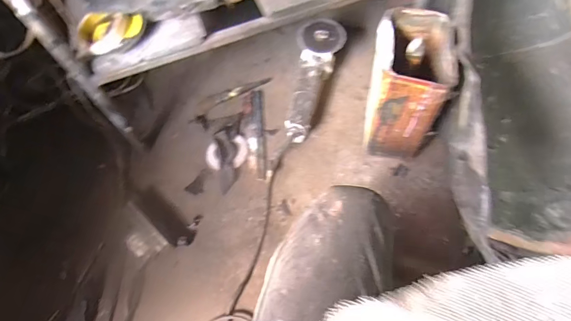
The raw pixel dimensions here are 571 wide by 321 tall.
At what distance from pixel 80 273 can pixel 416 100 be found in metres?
0.696

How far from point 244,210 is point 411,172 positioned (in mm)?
356

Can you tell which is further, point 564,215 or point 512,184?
point 512,184

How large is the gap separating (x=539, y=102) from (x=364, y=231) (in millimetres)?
596

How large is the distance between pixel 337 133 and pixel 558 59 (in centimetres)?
48.1

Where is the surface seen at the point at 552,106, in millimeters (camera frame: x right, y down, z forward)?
(558, -114, 761)

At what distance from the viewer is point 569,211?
25.09 inches

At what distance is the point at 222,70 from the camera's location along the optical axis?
3.201 feet

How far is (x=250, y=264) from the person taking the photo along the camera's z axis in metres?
0.686

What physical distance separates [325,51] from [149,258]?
1.879 ft

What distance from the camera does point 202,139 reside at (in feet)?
2.705

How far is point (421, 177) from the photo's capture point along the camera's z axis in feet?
2.488

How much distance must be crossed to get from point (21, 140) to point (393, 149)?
0.844 metres

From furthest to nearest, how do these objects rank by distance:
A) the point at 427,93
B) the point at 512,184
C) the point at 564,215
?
the point at 512,184
the point at 564,215
the point at 427,93

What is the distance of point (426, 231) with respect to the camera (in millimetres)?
731

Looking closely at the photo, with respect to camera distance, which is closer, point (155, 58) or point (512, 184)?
point (155, 58)

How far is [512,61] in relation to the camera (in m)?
0.834

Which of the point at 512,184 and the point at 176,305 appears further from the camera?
the point at 512,184

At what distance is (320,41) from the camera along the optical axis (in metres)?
0.820

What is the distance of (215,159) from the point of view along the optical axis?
789 mm

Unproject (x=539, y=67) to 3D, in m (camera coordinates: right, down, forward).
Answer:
(0.552, -0.202, 0.793)

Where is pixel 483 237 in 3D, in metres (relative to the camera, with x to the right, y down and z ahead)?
(0.275, 0.107, 0.507)

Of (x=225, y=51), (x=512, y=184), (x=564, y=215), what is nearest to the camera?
(x=564, y=215)
